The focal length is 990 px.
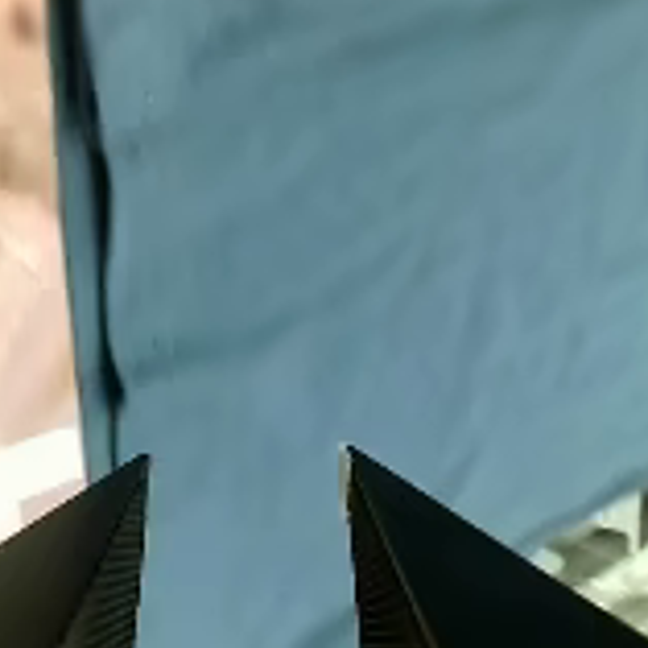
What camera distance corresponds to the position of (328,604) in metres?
0.390

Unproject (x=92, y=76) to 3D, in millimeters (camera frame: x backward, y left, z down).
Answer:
(-215, 51, -55)

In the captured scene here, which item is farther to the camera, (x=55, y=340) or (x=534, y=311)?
(x=534, y=311)

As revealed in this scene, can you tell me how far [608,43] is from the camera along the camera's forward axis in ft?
1.066

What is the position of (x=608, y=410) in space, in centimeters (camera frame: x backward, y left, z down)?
(-45.8, -12.8, 3.9)

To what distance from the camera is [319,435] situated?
33.1cm

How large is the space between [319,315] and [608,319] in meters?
0.163

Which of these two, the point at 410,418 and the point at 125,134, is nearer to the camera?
the point at 125,134

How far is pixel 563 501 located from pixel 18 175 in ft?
1.108

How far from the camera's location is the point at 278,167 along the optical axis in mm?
262

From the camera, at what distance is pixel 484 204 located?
0.326m

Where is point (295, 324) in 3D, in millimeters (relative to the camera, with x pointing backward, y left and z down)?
(-297, 9, 0)

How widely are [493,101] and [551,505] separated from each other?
0.761 ft

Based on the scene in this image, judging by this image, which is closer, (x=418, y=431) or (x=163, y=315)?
(x=163, y=315)

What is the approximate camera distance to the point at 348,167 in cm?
27.9

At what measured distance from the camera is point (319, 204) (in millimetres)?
279

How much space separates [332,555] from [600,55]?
19.8cm

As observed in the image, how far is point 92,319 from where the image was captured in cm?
24.8

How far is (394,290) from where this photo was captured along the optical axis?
1.046 feet

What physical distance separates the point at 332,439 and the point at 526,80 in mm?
131

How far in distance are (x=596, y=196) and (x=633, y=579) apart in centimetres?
30.6
